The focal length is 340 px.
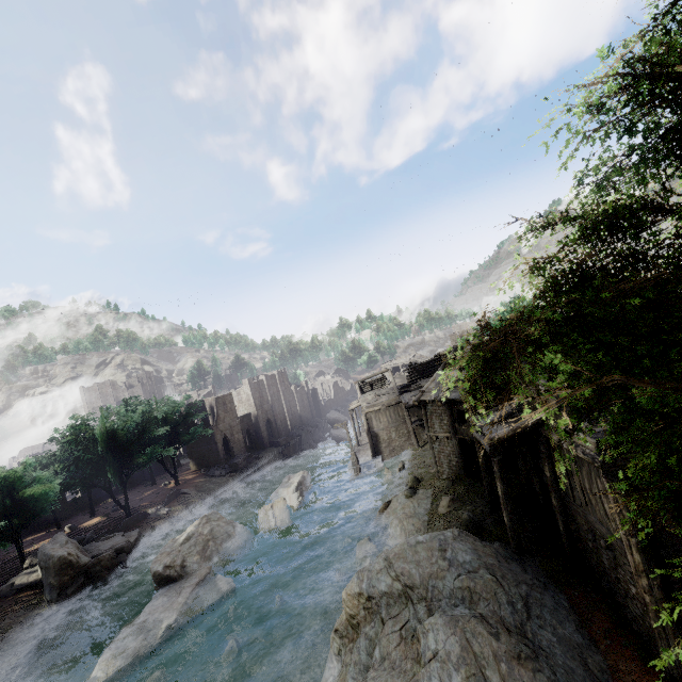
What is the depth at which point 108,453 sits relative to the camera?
3309 cm

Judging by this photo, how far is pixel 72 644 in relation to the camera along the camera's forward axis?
1978cm

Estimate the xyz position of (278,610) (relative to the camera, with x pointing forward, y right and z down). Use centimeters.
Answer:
(1909, -349, 1507)

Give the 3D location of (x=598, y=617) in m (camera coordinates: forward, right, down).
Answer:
(10.74, 8.11, 8.71)

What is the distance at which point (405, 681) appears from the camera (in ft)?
30.8

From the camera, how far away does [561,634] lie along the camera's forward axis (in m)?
9.98

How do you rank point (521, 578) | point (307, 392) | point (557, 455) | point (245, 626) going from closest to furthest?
point (557, 455) < point (521, 578) < point (245, 626) < point (307, 392)

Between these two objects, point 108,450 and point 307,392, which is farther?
point 307,392

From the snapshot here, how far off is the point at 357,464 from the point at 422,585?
27.5 metres

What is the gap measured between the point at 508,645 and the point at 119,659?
61.4ft

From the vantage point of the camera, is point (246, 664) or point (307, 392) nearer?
point (246, 664)

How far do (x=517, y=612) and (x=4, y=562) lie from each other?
43.4 meters

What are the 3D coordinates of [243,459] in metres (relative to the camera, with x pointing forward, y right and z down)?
(51.12, -14.62, 17.81)

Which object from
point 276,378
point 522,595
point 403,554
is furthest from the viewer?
point 276,378

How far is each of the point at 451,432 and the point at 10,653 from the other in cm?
2928

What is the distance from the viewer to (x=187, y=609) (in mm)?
19672

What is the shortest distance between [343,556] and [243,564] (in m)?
8.67

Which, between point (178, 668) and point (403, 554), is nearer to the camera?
point (403, 554)

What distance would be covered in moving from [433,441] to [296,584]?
43.6 feet

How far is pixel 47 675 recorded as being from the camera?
17.7 m

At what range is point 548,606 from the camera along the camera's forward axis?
11031 millimetres

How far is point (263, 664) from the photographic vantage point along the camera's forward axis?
15594mm

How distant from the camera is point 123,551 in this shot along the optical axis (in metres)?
28.1
